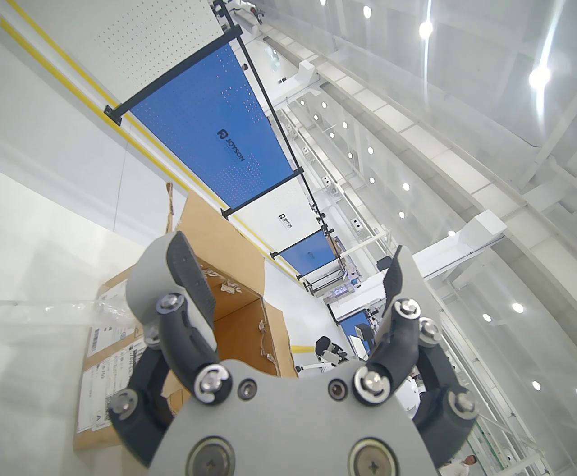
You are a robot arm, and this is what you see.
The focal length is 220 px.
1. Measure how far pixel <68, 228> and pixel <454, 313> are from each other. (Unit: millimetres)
10359 millimetres.
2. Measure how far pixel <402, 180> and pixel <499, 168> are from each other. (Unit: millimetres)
2925 millimetres.
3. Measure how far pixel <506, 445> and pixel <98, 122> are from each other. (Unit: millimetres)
13159 millimetres.
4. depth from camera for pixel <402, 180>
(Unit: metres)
8.247 metres.
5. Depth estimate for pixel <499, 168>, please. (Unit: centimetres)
622.5 centimetres.
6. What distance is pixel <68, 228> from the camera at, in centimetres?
35.2 centimetres.
